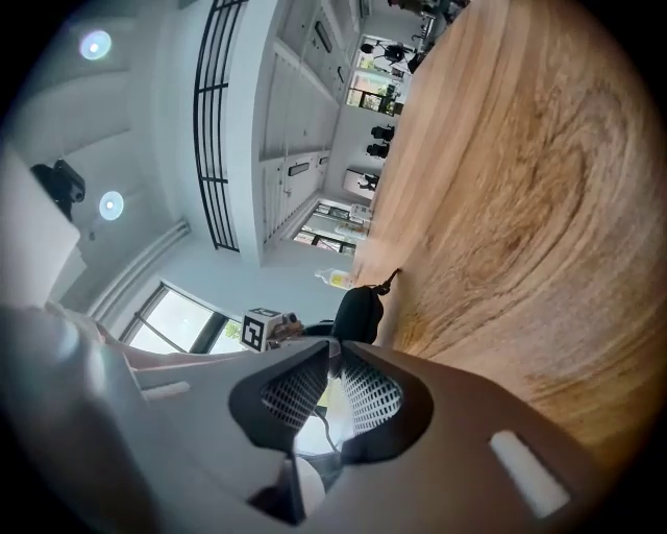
<question>What is the direct line distance between the spot at pixel (302,223) and the spot at pixel (192,252) in feet? Format: JSON</question>
<answer>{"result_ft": 9.9}</answer>
<question>What is the direct line distance between the spot at pixel (267,122) and the spot at pixel (270,238) in feet? Format: JSON</question>
<answer>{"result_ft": 7.9}</answer>
<question>What is the direct line distance between the spot at pixel (322,123) and the spot at pixel (260,152) in feet? Format: JSON</question>
<answer>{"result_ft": 9.0}</answer>
<question>So how far away from us is the spot at pixel (260,152) in this picture in feet? Format: JSON</question>
<answer>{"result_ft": 7.0}</answer>
<question>Who's farther from the camera here, the spot at pixel (192,252) or the spot at pixel (322,123)? Format: JSON</question>
<answer>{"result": "spot at pixel (322,123)"}</answer>
